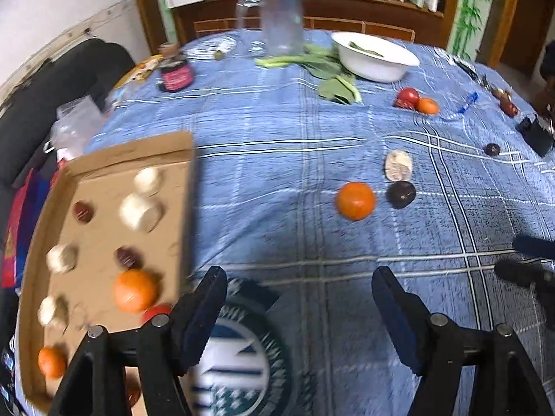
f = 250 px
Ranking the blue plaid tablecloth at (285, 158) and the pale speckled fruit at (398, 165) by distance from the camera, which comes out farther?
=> The blue plaid tablecloth.
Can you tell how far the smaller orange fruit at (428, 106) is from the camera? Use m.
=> 0.296 metres.
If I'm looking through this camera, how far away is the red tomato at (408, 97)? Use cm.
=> 30.9 centimetres.
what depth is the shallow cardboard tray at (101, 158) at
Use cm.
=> 22.2 centimetres.
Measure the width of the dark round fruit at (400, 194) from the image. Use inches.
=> 1.1 inches.
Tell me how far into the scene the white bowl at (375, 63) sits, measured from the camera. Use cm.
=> 31.1 centimetres.
